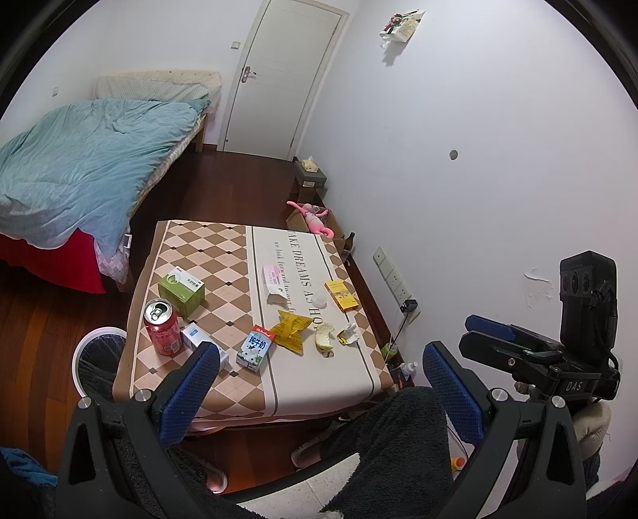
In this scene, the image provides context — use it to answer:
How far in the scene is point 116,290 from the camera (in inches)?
32.79

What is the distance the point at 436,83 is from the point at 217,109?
220.9 centimetres

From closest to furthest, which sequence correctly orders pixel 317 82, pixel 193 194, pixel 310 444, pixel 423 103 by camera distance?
pixel 310 444, pixel 423 103, pixel 193 194, pixel 317 82

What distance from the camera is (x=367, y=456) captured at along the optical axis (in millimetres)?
359

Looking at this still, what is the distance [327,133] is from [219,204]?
45.05 inches

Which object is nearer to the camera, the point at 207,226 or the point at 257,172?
the point at 207,226

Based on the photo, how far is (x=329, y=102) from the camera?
75.56 inches

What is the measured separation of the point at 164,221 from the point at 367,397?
78.8 centimetres

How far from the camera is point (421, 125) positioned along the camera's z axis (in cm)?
96.5

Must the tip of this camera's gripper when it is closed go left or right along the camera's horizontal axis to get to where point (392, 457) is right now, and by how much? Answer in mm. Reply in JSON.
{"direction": "right", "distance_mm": 123}

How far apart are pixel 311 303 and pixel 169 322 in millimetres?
367

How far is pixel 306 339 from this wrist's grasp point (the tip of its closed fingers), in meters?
0.433

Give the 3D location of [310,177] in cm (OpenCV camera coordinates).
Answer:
(-8.3, -70.3, 173.5)

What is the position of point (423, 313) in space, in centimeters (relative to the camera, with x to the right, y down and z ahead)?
(43.7, 18.0, 97.4)

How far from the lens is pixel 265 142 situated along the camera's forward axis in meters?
2.503

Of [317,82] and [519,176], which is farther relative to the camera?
[317,82]

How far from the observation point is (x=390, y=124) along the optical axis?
1.178m

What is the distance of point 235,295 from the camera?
0.565m

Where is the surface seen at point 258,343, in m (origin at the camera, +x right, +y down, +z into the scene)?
(-0.125, 0.143, 0.462)

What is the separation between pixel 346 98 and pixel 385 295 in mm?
1611

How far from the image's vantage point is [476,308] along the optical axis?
74.3cm

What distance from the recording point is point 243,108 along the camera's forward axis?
2121mm

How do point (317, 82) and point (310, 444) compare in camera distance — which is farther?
point (317, 82)

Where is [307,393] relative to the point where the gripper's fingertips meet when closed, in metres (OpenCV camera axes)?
(-0.028, 0.211, 0.319)

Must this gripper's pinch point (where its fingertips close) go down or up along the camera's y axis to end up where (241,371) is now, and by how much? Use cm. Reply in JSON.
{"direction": "down", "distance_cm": 16.2}

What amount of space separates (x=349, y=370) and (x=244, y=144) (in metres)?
2.720

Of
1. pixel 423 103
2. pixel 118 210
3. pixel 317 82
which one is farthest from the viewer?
pixel 317 82
